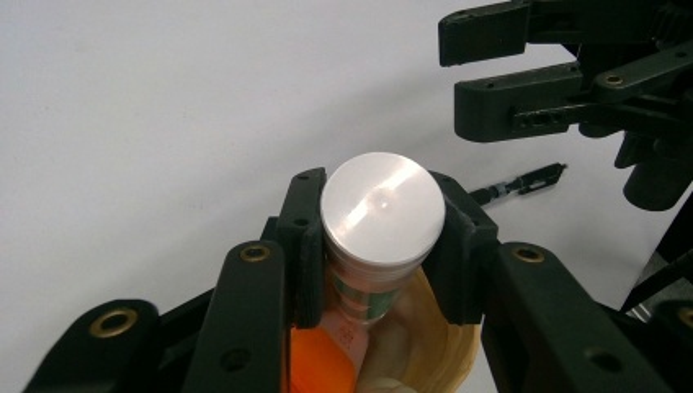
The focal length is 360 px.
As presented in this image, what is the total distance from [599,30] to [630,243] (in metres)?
0.208

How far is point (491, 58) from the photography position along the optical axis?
172 millimetres

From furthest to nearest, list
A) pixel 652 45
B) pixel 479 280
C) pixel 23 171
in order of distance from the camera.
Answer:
pixel 23 171 → pixel 652 45 → pixel 479 280

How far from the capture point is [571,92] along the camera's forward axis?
0.396 ft

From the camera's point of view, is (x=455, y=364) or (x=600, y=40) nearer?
(x=455, y=364)

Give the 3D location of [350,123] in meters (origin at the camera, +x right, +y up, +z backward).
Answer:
(0.003, 0.053, -0.258)

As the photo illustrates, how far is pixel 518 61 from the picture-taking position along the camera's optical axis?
14.05 inches

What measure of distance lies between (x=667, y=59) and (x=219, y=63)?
0.241 meters

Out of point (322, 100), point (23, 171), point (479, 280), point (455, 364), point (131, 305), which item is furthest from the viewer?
point (322, 100)

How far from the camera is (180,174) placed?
0.205m

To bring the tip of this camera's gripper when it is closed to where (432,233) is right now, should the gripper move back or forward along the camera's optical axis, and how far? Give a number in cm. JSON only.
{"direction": "back", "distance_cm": 2.8}

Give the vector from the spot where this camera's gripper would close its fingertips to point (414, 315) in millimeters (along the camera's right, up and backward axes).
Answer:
(20, -44, -40)

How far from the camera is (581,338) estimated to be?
53 millimetres

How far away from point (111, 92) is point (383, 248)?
0.709 ft

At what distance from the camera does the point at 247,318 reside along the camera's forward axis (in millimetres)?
57

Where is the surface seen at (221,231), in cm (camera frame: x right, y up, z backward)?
(-7.0, -1.9, -19.7)

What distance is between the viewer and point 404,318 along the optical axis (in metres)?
0.158

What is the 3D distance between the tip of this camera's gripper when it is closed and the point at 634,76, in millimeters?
96

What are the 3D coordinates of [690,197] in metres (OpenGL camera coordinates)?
(0.327, 0.000, -0.335)

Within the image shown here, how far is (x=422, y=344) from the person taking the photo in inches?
5.84

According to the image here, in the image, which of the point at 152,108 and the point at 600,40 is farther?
the point at 152,108

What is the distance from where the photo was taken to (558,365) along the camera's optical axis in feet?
0.163

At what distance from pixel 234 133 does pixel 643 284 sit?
12.65 inches

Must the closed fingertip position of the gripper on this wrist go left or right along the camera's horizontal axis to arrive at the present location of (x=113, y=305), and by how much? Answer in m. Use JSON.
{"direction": "left", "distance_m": 0.050}

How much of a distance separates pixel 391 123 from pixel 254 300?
226mm

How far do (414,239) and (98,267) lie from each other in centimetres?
16.5

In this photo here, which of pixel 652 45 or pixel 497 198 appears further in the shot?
pixel 497 198
